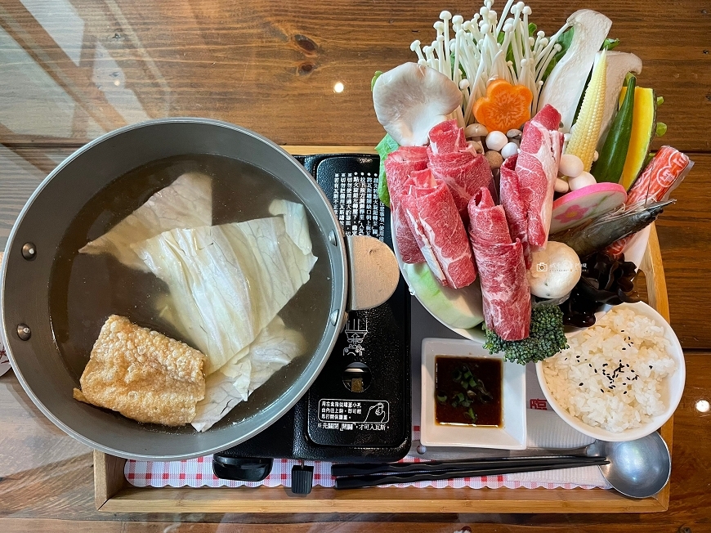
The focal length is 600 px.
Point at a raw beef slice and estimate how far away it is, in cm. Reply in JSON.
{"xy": [498, 269], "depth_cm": 38.5}
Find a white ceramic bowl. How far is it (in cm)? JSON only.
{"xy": [667, 391], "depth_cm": 48.9}
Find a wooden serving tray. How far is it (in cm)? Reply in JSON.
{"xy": [384, 498], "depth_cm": 50.2}
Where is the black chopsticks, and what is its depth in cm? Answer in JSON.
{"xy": [449, 470], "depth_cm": 50.3}
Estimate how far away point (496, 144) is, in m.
0.427
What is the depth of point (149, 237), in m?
0.502
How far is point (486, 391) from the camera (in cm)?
51.5
